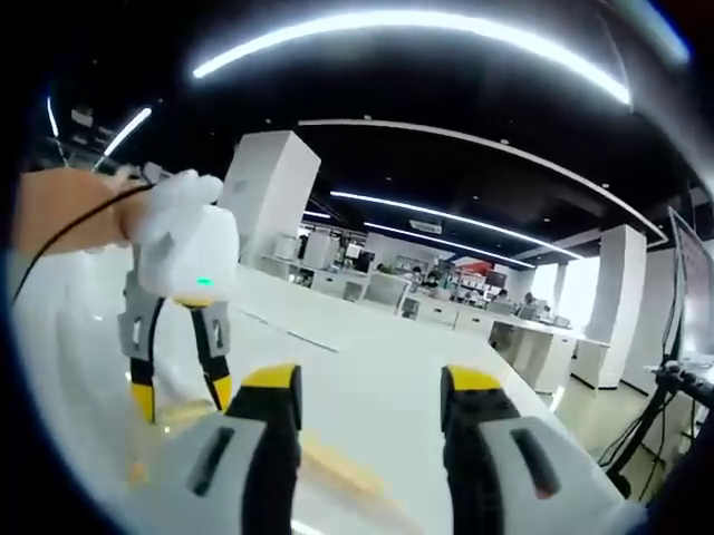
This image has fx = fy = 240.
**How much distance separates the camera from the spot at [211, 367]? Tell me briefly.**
Maybe 163 mm.

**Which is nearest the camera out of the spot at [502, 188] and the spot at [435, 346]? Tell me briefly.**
Going with the spot at [435, 346].

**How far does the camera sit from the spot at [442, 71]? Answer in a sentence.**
The spot at [442, 71] sits about 1586 mm away.

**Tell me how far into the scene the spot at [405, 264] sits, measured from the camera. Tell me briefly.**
Approximately 4754 mm.

